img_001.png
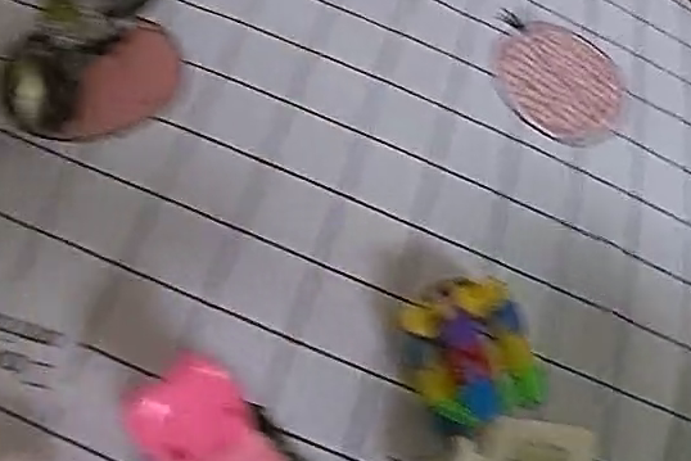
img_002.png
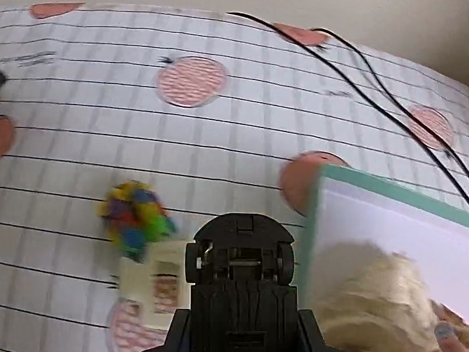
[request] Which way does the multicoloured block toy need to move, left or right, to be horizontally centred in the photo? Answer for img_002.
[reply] right
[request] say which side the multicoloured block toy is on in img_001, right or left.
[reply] right
